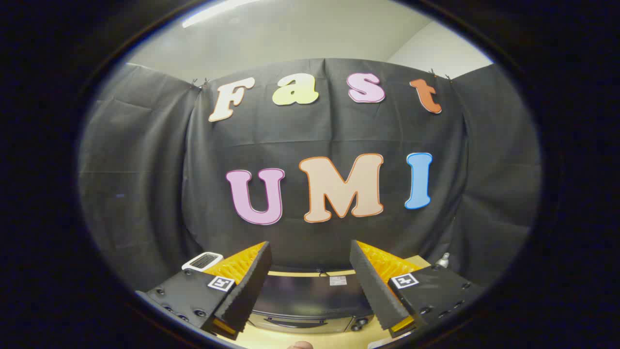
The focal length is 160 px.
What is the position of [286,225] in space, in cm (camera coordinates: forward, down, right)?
(67.4, 22.9, -11.8)

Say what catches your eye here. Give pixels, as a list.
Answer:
- oven [310, 303]

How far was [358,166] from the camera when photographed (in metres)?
0.649

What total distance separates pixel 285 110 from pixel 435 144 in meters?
0.793

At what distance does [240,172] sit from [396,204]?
2.429 ft

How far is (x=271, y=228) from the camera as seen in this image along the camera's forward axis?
0.678m

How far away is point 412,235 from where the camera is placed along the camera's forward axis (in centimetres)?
65.1

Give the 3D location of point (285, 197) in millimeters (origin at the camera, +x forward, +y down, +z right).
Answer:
(672, 83, -120)

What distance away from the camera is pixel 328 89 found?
66.2 cm

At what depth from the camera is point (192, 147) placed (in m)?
0.703

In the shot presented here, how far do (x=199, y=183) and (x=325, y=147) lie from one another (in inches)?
27.20

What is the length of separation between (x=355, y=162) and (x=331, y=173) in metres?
0.118

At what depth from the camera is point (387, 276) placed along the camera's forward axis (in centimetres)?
7.2

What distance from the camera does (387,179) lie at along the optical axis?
65.2 cm

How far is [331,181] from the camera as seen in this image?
653 millimetres
